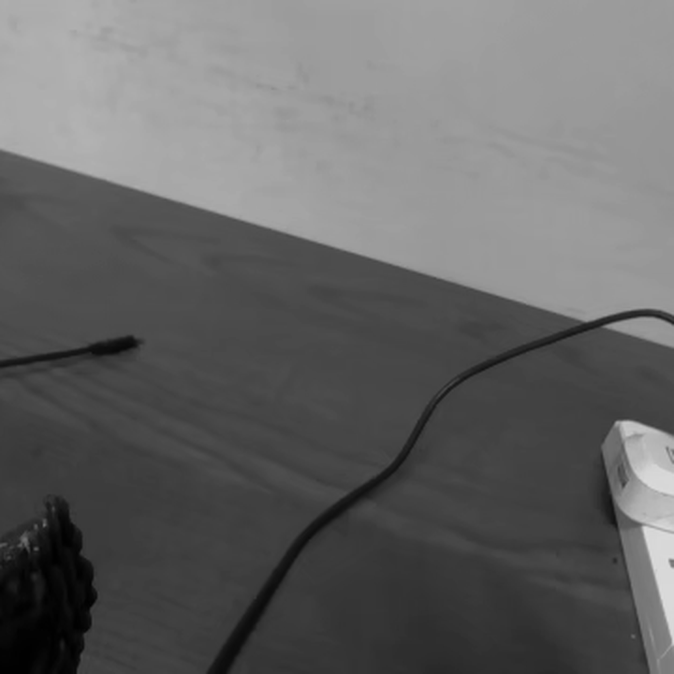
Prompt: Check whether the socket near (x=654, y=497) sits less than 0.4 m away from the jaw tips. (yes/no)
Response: yes

